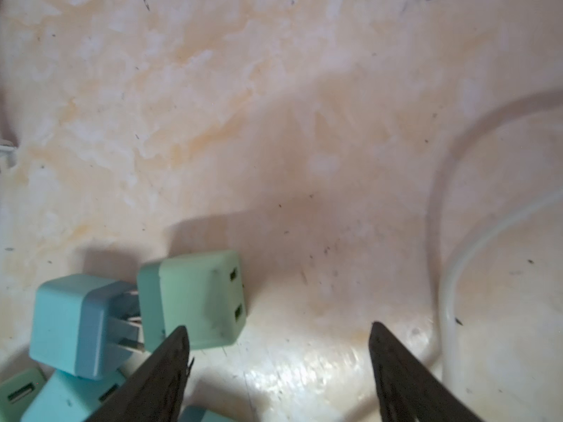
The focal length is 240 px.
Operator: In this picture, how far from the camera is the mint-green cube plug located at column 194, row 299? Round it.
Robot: about 11 centimetres
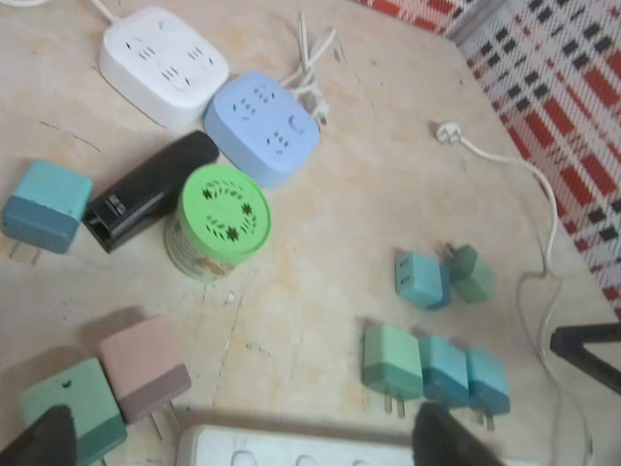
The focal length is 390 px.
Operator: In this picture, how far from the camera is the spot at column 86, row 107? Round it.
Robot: about 28 centimetres
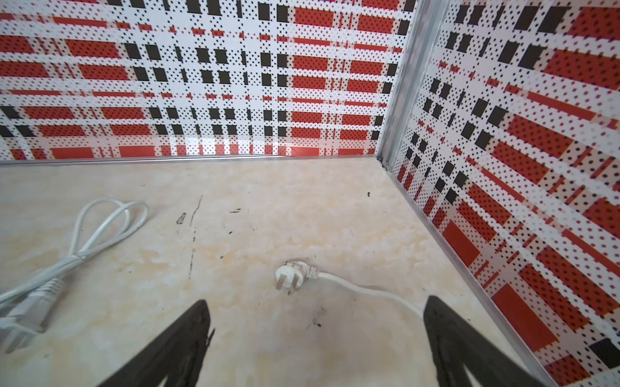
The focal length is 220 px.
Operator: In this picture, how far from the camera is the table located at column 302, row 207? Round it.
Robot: about 36 centimetres
